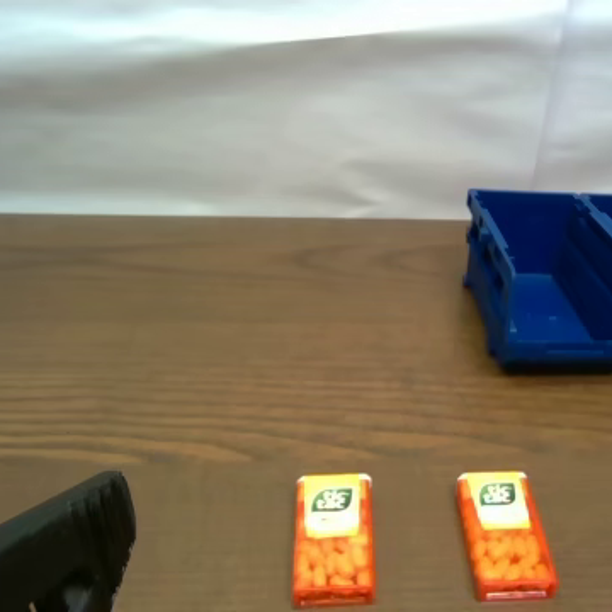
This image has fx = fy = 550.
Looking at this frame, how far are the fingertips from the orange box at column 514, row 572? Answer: Something like 19 cm.
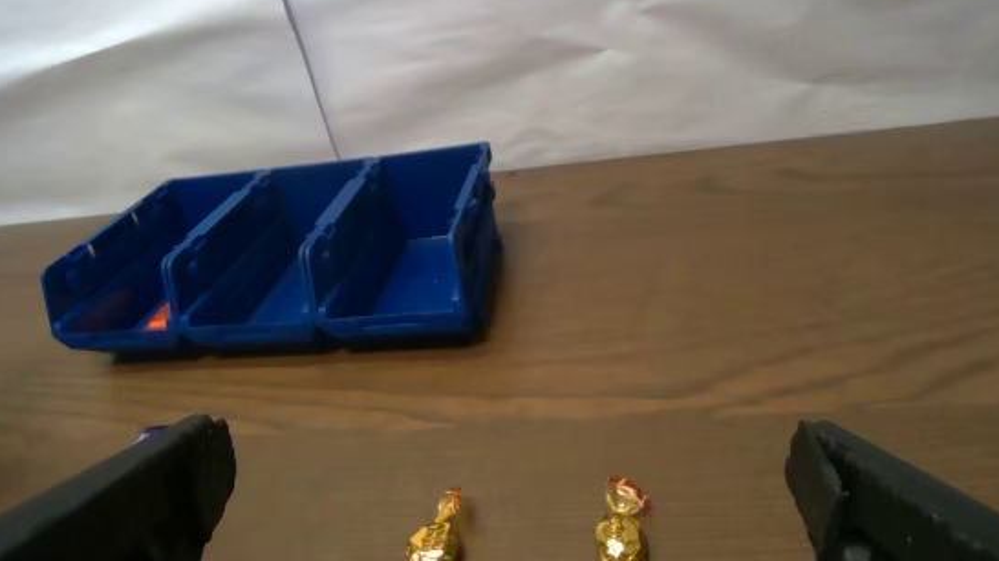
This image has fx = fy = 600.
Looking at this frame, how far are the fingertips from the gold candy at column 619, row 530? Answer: Something like 18 cm.
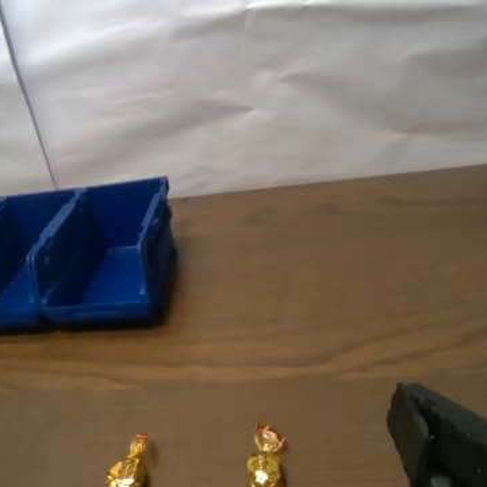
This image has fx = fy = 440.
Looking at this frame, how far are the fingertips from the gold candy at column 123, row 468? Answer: Something like 20 cm.
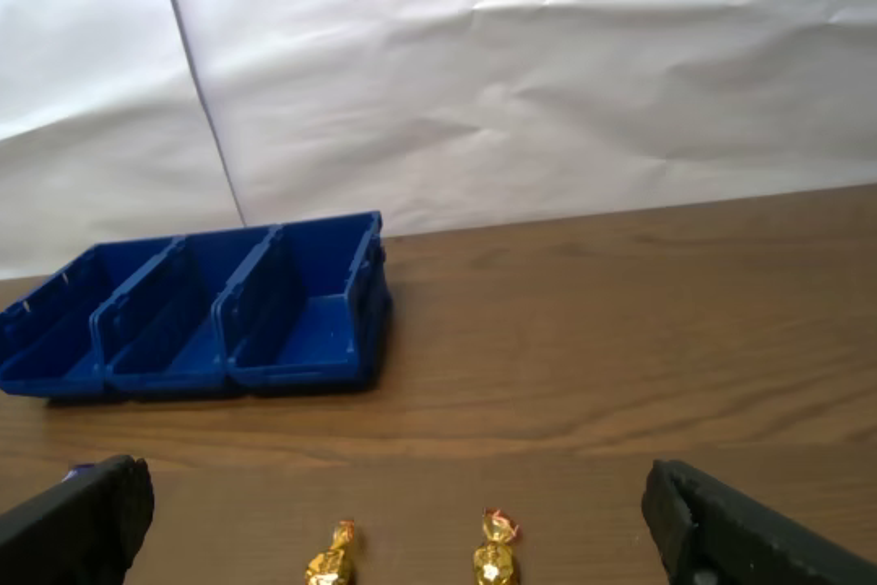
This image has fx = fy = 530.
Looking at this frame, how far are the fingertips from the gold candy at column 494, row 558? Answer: Something like 18 cm.
